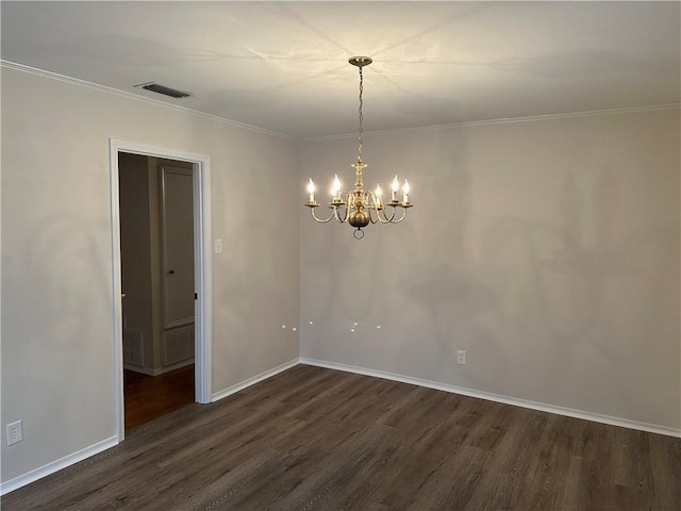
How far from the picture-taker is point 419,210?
177 inches

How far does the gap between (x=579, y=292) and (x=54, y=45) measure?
384 cm

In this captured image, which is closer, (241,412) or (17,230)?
(17,230)

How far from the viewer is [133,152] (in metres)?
3.44

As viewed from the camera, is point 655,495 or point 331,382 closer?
point 655,495

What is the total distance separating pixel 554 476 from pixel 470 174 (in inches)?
95.5

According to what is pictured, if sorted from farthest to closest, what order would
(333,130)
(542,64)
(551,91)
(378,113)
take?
(333,130), (378,113), (551,91), (542,64)

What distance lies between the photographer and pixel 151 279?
4848 millimetres

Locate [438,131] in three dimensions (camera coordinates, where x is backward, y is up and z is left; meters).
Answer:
(-4.38, 1.11, -0.88)

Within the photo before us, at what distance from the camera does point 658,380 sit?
3648mm

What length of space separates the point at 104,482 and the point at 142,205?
8.97 feet

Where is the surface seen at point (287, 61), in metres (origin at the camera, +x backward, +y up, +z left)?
(-2.59, 1.03, 0.28)

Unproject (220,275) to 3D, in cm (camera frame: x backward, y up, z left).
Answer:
(-420, -17, 103)

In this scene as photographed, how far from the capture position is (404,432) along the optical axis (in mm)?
3619

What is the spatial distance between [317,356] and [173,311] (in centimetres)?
158

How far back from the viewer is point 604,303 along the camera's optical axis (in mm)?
3787

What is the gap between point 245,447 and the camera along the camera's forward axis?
338cm

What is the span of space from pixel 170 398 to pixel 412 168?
2.98m

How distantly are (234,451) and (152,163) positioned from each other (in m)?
2.90

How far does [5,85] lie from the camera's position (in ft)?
8.87

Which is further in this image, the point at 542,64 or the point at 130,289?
the point at 130,289

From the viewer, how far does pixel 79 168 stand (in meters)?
3.07

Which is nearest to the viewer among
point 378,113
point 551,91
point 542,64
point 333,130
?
point 542,64
